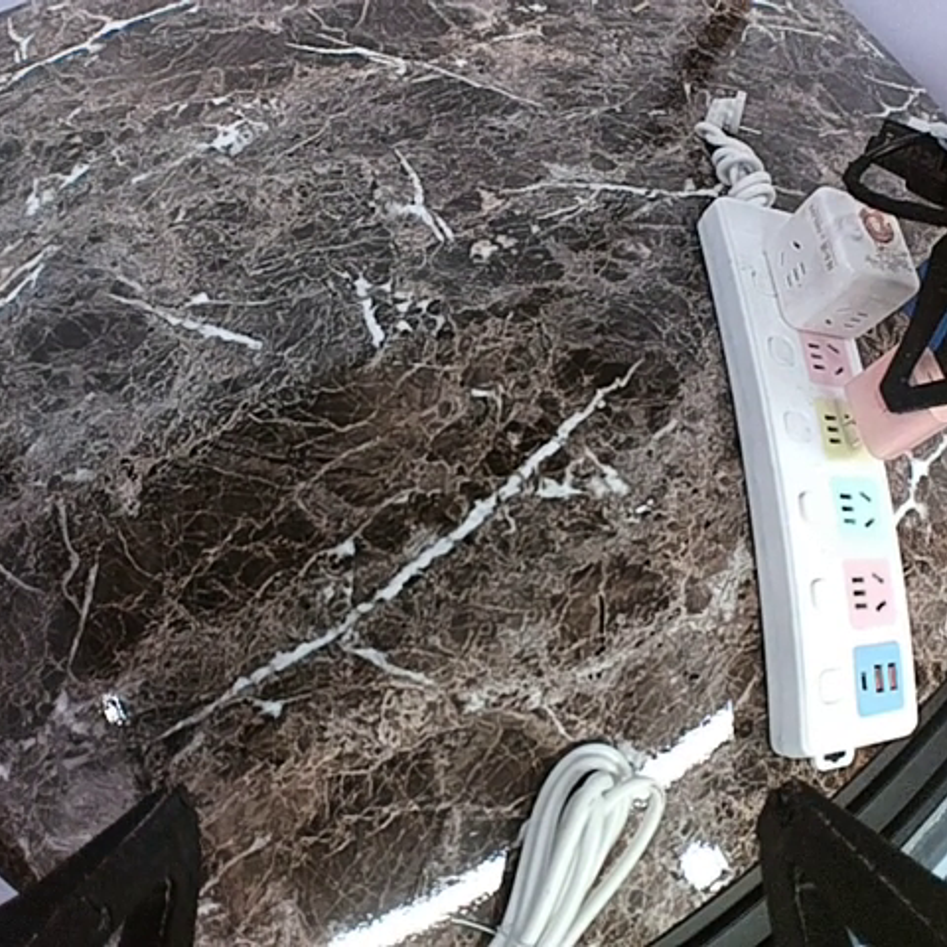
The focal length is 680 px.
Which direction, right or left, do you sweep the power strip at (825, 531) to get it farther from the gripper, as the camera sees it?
right
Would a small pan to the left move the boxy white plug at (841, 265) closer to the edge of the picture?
yes
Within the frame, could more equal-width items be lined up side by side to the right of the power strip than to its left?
no
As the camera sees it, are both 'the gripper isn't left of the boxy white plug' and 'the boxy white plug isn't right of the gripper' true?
no
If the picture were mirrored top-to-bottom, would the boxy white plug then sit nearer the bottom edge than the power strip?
yes
